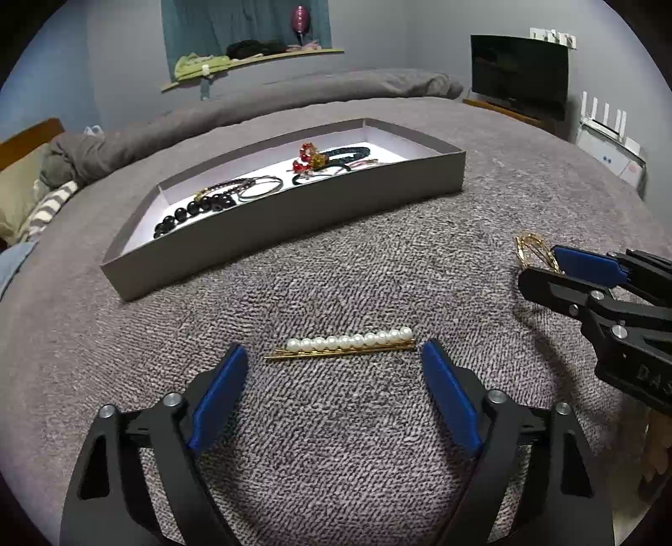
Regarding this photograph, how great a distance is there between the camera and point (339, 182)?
15.4cm

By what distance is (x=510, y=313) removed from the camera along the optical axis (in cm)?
12.1

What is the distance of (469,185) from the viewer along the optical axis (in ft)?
0.66

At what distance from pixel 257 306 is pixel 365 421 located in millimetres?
76

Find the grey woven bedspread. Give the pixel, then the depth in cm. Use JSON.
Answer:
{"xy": [336, 420], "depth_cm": 9.8}

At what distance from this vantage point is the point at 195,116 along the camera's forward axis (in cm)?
62.8

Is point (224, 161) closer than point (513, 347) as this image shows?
No

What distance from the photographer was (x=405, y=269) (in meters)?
0.14

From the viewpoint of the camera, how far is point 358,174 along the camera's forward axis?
155mm

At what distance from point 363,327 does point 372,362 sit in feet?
0.06

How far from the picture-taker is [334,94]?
27.85 inches

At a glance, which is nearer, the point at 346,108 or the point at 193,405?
the point at 193,405

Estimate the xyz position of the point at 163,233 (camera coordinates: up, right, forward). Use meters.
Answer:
(0.040, -0.156, 0.194)

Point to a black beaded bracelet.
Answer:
(191,212)

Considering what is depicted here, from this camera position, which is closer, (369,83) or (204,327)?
(204,327)

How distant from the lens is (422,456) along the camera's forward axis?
0.09 metres

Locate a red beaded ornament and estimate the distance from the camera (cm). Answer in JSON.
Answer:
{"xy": [307, 158], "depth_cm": 26.4}

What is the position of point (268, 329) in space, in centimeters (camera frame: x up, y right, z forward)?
(-2.5, -3.2, 11.8)

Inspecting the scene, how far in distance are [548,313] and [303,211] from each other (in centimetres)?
16.8

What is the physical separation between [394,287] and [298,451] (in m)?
0.09

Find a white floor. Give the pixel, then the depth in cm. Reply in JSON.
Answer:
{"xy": [285, 180], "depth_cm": 25.7}
